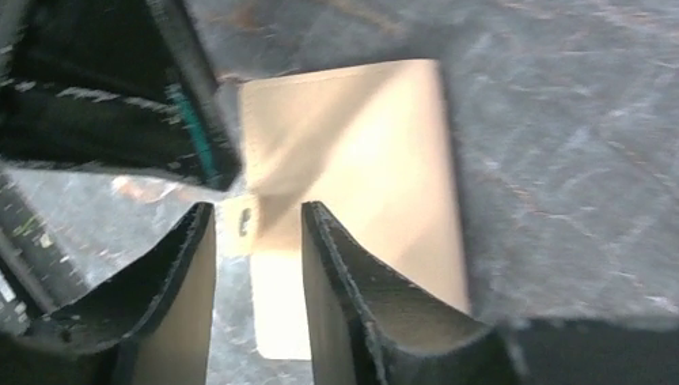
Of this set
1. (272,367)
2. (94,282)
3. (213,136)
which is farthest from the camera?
(94,282)

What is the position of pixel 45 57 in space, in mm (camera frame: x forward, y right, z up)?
(133, -72, 33)

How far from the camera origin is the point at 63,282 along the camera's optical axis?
0.263 meters

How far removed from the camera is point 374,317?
7.8cm

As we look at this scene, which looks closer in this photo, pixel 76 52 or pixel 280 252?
pixel 76 52

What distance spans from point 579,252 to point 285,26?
0.139 m

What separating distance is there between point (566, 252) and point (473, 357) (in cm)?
18.8

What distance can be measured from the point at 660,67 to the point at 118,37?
17.8cm

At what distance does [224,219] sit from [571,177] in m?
0.128

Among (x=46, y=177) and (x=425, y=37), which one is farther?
(x=46, y=177)

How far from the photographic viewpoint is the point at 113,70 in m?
0.142

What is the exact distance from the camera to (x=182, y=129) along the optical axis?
0.534ft

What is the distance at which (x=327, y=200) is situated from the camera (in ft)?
0.704

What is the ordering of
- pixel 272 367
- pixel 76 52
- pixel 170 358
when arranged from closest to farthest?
pixel 170 358 < pixel 76 52 < pixel 272 367

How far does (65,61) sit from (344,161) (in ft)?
0.347

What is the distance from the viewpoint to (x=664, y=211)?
20.8 cm

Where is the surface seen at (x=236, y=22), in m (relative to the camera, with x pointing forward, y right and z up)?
(0.246, -0.044, 0.073)

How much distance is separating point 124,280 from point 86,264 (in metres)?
0.188

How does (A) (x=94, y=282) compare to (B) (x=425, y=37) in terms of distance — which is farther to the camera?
(A) (x=94, y=282)

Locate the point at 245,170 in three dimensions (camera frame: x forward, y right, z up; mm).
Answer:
(222, -36, 8)

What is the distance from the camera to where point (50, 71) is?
13.5cm

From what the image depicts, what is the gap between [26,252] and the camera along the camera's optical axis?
269 mm

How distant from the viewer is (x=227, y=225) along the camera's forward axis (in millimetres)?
227
